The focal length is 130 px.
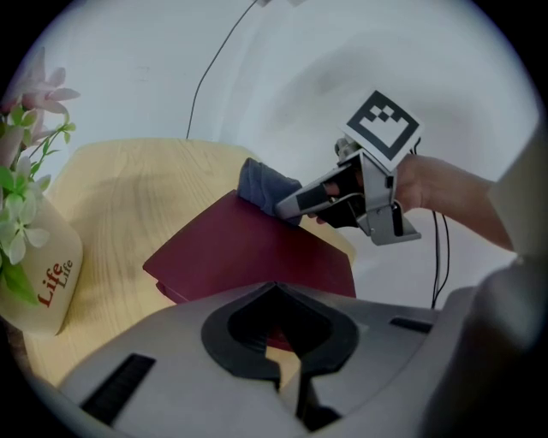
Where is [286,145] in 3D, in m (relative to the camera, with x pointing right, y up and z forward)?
(0.042, 0.256, 0.417)

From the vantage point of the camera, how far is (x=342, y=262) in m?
0.177

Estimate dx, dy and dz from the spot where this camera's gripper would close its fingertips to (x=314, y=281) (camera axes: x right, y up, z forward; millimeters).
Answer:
(39, -20, 30)

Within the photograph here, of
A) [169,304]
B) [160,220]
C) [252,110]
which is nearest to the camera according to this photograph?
[169,304]

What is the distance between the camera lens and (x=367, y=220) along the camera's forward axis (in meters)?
0.122

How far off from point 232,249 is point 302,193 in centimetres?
9.7

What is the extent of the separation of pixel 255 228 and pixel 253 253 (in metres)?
0.031

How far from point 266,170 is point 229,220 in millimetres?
77

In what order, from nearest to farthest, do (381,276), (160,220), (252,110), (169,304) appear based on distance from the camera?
1. (169,304)
2. (160,220)
3. (381,276)
4. (252,110)

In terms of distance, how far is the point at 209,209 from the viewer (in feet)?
0.465

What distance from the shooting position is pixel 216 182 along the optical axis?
0.843ft

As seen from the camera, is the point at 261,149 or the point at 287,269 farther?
the point at 261,149

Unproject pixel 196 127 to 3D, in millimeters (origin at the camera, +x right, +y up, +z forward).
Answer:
(-346, 406, 453)

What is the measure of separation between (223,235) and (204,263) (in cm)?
3.5

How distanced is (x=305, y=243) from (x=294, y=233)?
0.062 feet

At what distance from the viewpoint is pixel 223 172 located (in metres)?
0.300

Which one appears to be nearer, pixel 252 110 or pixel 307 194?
pixel 307 194

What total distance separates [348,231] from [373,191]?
0.282 metres

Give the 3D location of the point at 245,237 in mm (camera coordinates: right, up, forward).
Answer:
(-32, -21, 140)

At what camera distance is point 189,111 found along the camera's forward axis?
15.18 inches

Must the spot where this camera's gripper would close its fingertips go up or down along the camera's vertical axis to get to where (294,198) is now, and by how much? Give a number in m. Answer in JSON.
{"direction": "up", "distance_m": 0.077}

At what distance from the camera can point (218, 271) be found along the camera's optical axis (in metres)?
0.111

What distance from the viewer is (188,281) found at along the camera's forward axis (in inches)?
3.81

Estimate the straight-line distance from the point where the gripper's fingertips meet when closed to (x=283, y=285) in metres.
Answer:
0.009

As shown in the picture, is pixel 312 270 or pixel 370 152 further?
pixel 312 270

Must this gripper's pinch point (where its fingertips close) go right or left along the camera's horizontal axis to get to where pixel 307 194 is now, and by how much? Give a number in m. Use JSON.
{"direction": "right", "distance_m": 0.029}

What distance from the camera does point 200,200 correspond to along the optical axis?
203 millimetres
